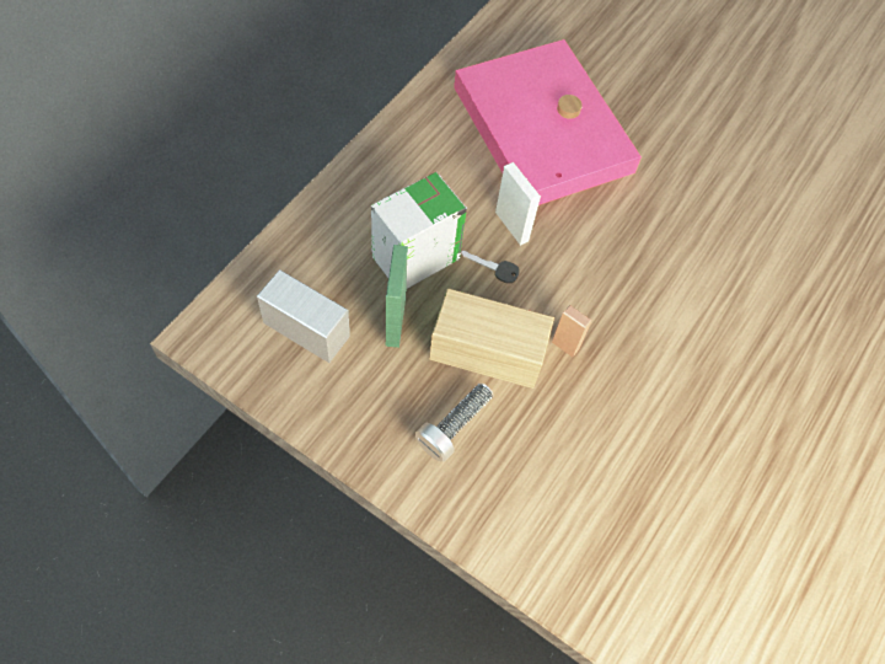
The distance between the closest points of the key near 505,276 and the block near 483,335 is 4.5 centimetres.
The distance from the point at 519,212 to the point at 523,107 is 12.5 centimetres.
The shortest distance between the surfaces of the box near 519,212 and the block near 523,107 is 1.4 centimetres.
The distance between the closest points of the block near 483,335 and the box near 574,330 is 0.6 centimetres.
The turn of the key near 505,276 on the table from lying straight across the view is 26°.
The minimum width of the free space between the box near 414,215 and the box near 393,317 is 0.5 centimetres.
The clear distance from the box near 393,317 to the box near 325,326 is 2.9 centimetres.
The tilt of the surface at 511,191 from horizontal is 90°.
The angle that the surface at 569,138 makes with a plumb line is 90°.
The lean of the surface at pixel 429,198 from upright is 90°.
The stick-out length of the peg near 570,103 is 0.8 centimetres.
